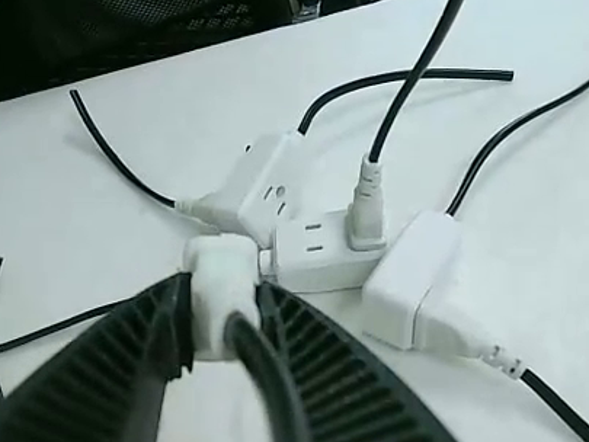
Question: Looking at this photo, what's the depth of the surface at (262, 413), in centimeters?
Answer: 25.0 cm

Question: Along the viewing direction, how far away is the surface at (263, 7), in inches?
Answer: 24.2 in

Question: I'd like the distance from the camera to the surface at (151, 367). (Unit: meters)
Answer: 0.109 m

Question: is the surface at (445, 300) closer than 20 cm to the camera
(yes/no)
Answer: no

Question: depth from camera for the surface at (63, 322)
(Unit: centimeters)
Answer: 29.6 cm

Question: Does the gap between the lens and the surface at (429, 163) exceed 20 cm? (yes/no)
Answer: yes

